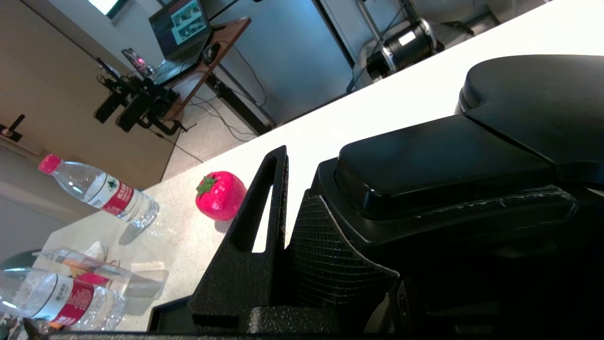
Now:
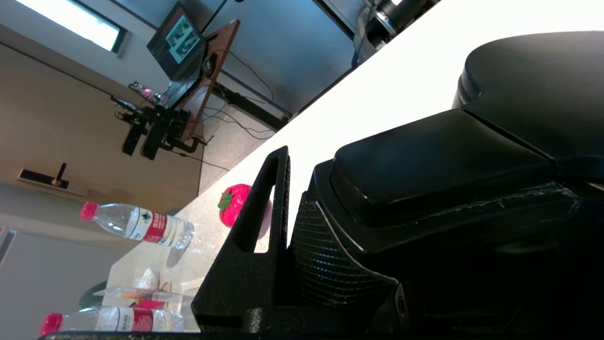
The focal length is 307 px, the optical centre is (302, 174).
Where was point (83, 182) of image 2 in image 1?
[38, 139]
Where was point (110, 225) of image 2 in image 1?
[70, 184]
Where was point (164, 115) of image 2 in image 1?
[151, 90]
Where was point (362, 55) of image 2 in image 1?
[359, 84]
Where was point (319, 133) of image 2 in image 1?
[317, 139]
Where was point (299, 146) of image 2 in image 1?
[294, 148]
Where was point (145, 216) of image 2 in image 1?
[111, 184]
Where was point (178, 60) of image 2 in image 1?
[178, 41]
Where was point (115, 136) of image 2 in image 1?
[90, 101]
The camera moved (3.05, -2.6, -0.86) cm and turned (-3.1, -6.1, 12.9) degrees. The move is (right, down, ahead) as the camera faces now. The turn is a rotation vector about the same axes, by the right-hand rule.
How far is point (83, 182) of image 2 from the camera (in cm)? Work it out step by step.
Same point in image 1: (38, 139)
Lens distortion: small
Without the rotation = (38, 139) rotated by (3.1, 6.1, -12.9) degrees = (87, 178)
Disparity in x = 87 − 83 = 4 px, too small to triangulate
Estimated depth ≈ 216.6 cm
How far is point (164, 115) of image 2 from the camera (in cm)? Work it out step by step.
Same point in image 1: (151, 90)
Lens distortion: small
Without the rotation = (151, 90) rotated by (3.1, 6.1, -12.9) degrees = (172, 108)
Disparity in x = 172 − 164 = 8 px, too small to triangulate
Estimated depth ≈ 113.9 cm
